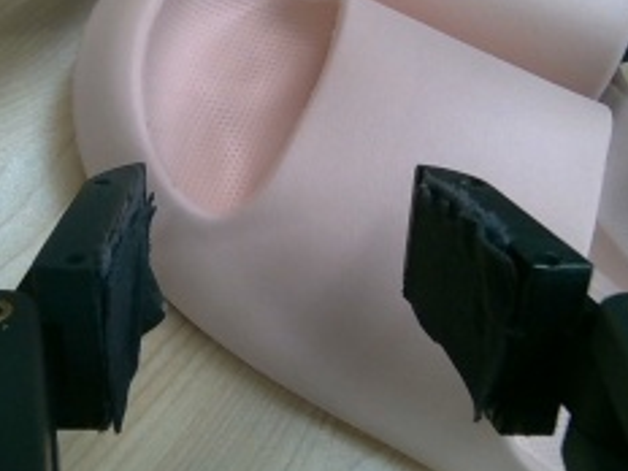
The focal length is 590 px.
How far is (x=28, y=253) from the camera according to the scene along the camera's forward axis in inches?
5.82

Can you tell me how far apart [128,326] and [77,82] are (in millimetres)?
89

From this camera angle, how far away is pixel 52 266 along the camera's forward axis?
2.71 inches

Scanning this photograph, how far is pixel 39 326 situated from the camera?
66 millimetres

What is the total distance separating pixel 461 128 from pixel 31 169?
11.6 centimetres

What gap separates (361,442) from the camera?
18.8 centimetres

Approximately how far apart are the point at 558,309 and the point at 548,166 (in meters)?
0.09

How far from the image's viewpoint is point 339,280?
14.6 cm

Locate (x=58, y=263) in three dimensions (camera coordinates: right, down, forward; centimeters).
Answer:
(-3.2, 0.4, 6.9)

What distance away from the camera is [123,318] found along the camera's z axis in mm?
82

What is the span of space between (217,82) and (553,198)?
0.10 m

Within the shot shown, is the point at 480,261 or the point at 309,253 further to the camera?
the point at 309,253

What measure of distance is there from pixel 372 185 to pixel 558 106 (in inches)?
2.41

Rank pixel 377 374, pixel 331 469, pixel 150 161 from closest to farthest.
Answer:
pixel 150 161
pixel 377 374
pixel 331 469

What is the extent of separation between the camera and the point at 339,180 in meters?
0.14

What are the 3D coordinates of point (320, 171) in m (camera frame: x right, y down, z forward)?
(0.001, -0.015, 0.140)

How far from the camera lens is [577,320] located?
0.08 meters

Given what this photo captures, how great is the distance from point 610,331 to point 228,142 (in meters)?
0.12

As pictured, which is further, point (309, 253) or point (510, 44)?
point (510, 44)

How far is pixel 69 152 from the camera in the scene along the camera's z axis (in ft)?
0.53

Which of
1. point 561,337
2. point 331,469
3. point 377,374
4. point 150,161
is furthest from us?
point 331,469

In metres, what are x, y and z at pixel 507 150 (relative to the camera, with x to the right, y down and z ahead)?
(0.047, -0.022, 0.155)
